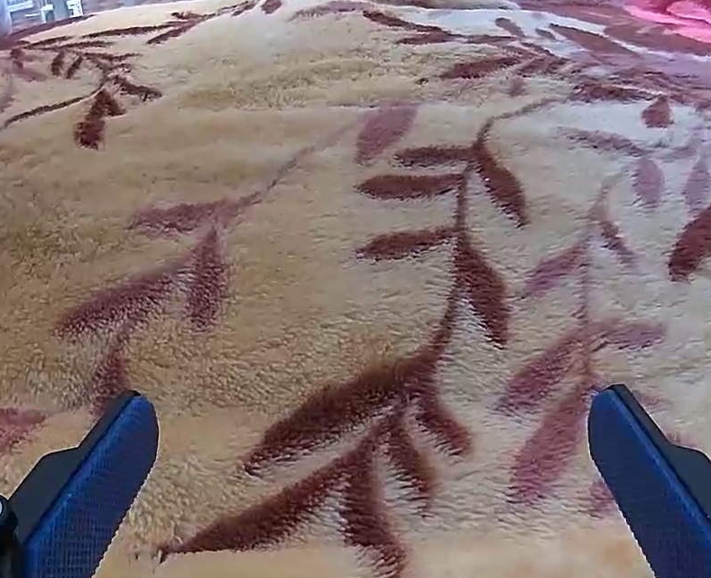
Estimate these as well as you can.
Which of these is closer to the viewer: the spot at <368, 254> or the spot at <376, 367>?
spot at <376, 367>
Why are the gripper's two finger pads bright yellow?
They aren't yellow; the gripper's finger pads are blue.
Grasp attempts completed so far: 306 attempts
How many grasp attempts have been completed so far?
So far, 306 attempts have been completed.
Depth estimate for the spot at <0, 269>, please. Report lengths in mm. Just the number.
198
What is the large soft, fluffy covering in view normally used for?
It is normally used to keep someone warm, such as while they sleep or rest.
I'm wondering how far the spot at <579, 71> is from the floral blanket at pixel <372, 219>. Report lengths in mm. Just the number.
221
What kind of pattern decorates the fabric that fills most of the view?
It has a pattern of leafy branches.
